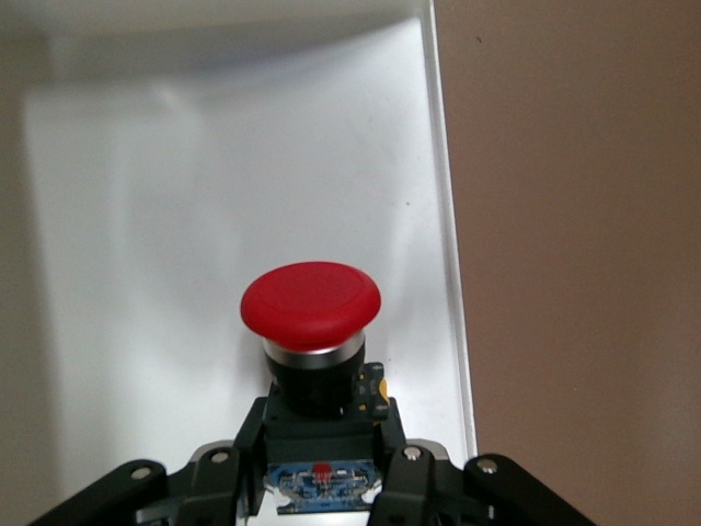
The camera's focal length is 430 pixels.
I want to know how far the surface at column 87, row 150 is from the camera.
approximately 0.170 metres

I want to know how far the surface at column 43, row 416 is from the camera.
approximately 0.168 metres

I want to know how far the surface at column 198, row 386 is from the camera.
approximately 0.177 metres

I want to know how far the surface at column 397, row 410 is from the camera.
approximately 0.146 metres

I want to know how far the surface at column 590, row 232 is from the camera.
approximately 0.335 metres

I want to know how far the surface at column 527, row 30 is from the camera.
approximately 0.324 metres

